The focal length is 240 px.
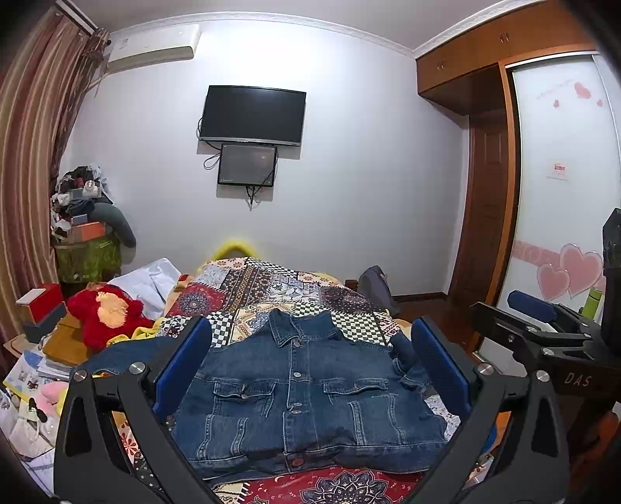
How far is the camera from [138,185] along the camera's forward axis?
1.44 meters

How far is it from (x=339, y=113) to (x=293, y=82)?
0.44m

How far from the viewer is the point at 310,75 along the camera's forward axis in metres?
1.51

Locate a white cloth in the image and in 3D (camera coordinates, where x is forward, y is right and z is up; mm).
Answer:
(147, 279), at (927, -766, -145)

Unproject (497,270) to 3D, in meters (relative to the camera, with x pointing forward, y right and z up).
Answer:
(1.075, 1.096, -0.128)

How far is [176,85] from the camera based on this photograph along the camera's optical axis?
1.30m

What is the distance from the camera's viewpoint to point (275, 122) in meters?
1.51

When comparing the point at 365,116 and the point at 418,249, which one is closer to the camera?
the point at 365,116

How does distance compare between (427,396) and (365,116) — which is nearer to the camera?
(427,396)

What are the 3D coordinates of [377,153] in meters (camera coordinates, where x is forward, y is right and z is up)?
(1.792, 0.554, 0.786)

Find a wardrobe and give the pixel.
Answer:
(559, 193)

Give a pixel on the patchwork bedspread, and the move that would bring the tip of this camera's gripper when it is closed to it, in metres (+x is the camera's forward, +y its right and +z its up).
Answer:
(271, 282), offset (0.825, -0.157, -0.103)

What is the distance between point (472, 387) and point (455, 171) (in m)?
2.56

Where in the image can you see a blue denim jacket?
[303,395]

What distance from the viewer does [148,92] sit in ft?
4.10

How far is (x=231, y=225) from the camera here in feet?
5.57

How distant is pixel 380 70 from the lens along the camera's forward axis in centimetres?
159.5

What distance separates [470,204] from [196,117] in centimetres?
256.9

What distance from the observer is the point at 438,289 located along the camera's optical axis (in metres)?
2.32

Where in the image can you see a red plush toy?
(104,314)

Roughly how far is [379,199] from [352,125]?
25.58 inches

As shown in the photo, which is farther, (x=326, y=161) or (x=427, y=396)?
(x=326, y=161)
